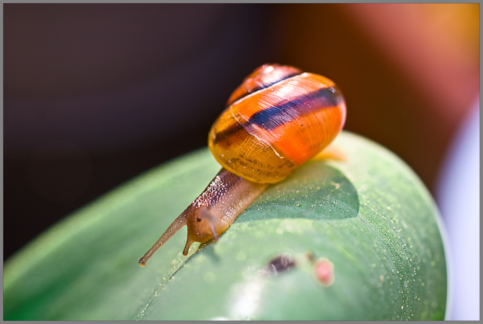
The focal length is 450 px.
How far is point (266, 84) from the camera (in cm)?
6.1
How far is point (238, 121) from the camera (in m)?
0.058
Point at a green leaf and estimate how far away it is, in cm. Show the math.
Pixel: (233, 267)
Edge pixels: (7, 271), (439, 233)
Size in the image = √((439 - 7)² + (271 - 233)²) = 434 px
Actual size ≈ 5.8 cm
Distance = focal length × actual size / size in the image = 450 × 5.8 / 434 = 6.0 cm
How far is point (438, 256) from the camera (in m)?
0.052
